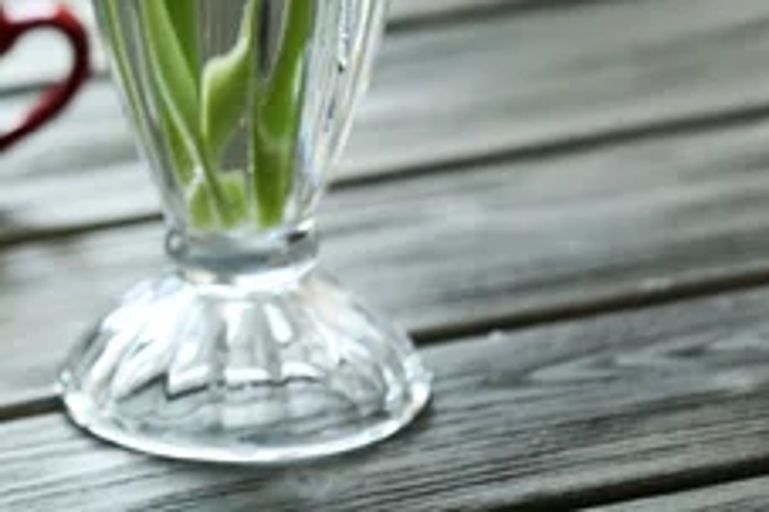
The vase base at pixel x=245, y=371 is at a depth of 95.9 cm.
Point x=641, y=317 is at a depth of 99.6 cm.
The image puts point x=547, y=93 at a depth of 112.7 cm.
